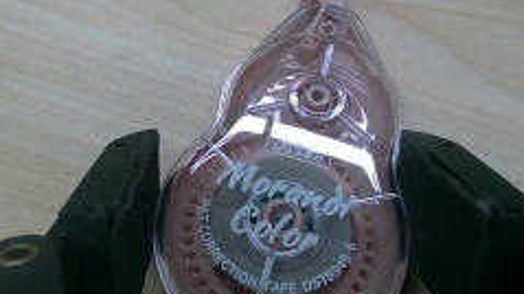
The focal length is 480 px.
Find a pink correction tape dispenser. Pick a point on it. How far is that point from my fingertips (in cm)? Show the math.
Where the fingertips would meet: pixel (273, 161), depth: about 11.2 cm
Pink correction tape dispenser: pixel (283, 233), depth: about 7.8 cm
Ahead = object depth - fingertip depth = 7.8 - 11.2 = -3.4 cm
Right of the fingertips: about -0.1 cm
Down from the fingertips: about 1.0 cm
Distance = sqrt(ahead^2 + right^2 + down^2) = sqrt((-3.4)^2 + (-0.1)^2 + 1.0^2) = 3.5 cm
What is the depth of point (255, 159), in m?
0.08
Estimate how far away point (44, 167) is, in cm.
11.6
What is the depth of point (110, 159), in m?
0.08
